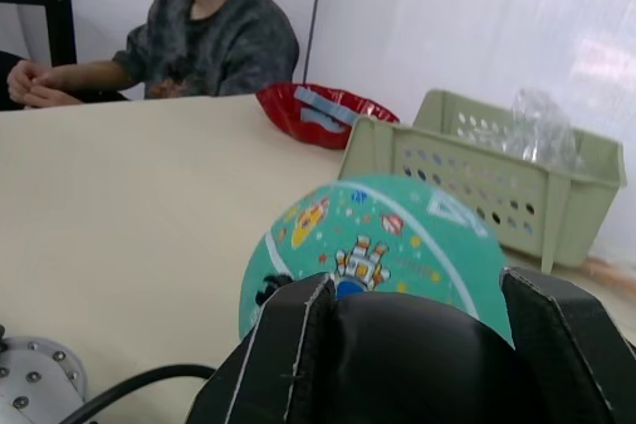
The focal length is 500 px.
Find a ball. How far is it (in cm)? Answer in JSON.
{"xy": [382, 232], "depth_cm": 25.5}
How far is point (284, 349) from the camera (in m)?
0.07
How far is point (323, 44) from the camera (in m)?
0.98
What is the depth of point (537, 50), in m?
0.75
